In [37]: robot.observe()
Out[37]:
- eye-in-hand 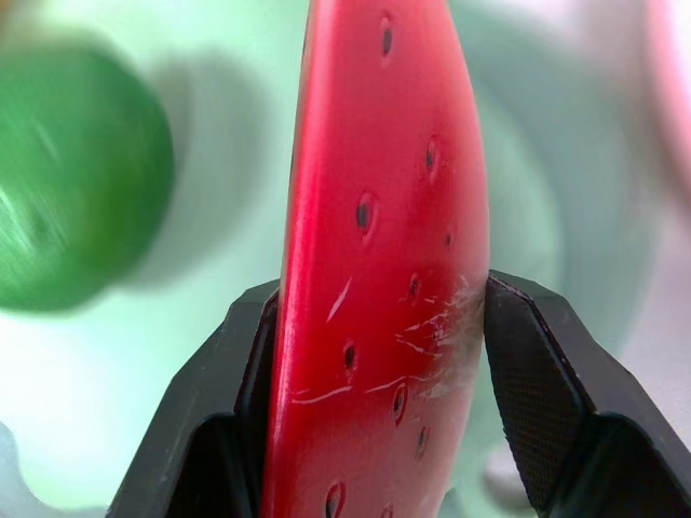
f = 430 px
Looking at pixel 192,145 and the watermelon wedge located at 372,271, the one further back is pixel 192,145.
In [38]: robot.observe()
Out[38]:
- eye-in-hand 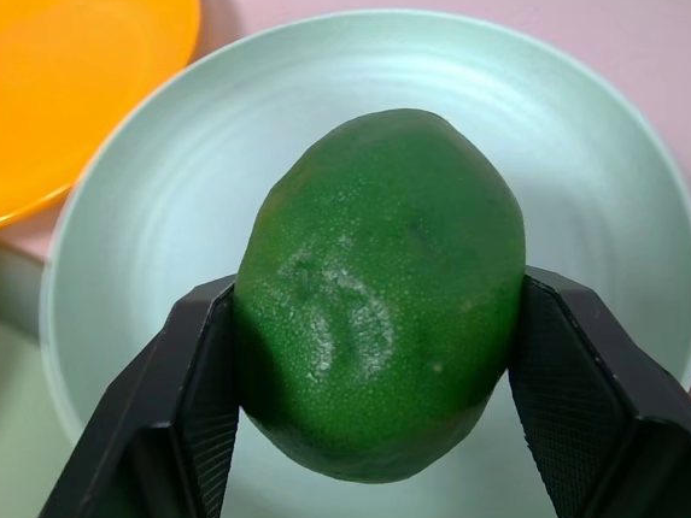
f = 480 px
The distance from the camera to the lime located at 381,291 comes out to 7.3 cm.
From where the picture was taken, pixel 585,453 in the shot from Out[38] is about 6.9 cm away.
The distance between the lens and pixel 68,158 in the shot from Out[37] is 10.1 cm.
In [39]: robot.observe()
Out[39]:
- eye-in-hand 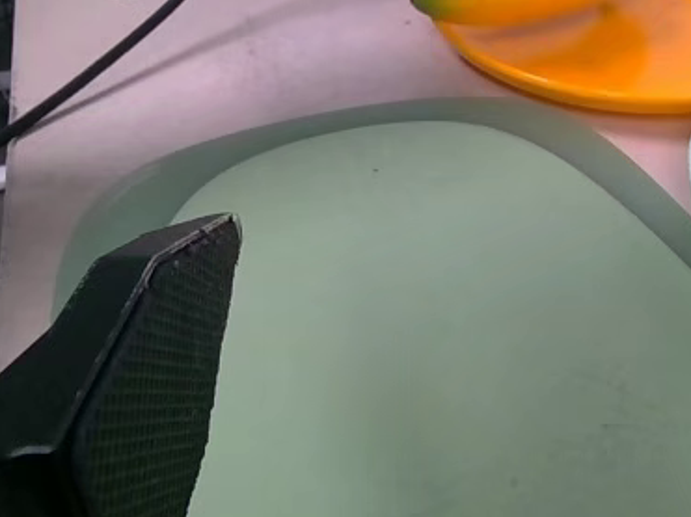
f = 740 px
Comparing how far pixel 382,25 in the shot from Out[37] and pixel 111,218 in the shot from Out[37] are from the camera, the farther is pixel 111,218 in the shot from Out[37].
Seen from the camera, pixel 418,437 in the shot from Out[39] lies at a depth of 20.8 cm.
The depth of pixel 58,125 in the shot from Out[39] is 33.7 cm.
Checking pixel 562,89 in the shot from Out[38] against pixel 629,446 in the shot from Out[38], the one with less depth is pixel 629,446 in the shot from Out[38].
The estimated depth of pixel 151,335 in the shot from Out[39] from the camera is 7.5 cm.
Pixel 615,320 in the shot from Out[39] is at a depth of 22.9 cm.
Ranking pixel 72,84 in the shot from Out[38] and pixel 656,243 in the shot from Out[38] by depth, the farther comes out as pixel 72,84 in the shot from Out[38].
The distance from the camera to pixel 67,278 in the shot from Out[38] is 15.4 cm.
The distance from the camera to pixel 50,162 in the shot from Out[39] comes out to 31.6 cm.
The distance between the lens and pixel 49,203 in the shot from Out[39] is 29.5 cm.
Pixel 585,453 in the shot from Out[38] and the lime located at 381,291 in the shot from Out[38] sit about 3.7 cm from each other.
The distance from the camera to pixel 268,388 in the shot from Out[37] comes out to 6.5 cm.
